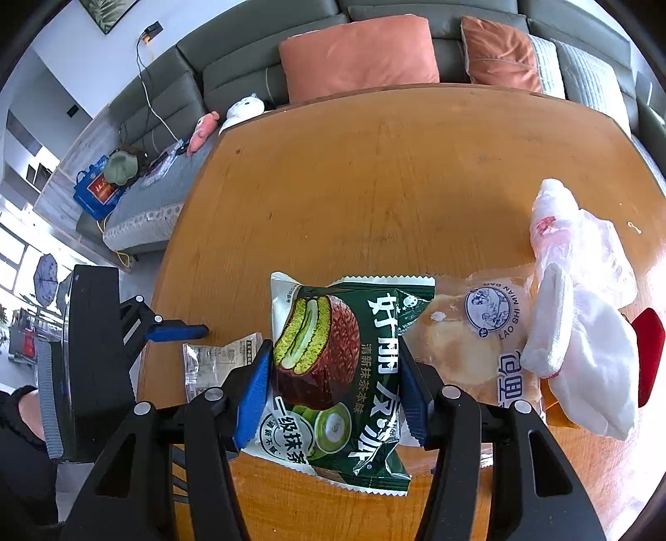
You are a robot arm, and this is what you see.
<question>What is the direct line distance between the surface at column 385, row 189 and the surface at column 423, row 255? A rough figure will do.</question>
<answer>Estimated: 3 inches.</answer>
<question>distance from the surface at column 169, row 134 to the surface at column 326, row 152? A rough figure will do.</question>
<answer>About 53 inches apart.</answer>
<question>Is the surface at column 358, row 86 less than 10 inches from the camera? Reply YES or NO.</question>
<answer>NO</answer>
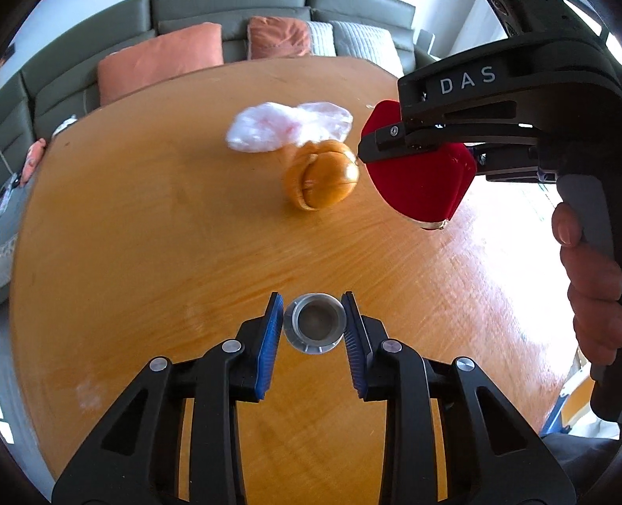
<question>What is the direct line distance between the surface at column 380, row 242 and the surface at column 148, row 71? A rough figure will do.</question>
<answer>Estimated: 41 inches.</answer>
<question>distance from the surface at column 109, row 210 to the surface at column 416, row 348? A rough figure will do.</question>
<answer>About 12 inches apart.</answer>
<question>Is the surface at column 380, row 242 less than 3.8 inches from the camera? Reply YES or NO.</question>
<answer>NO</answer>
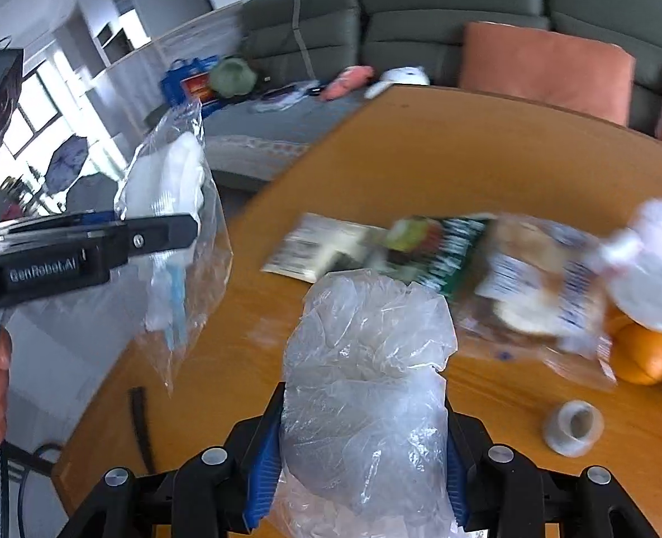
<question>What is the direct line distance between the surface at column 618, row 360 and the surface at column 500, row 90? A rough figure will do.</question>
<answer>Estimated: 39 inches.</answer>
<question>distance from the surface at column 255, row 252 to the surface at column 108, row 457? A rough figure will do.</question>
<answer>About 10 inches apart.</answer>
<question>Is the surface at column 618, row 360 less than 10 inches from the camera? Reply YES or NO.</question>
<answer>YES</answer>
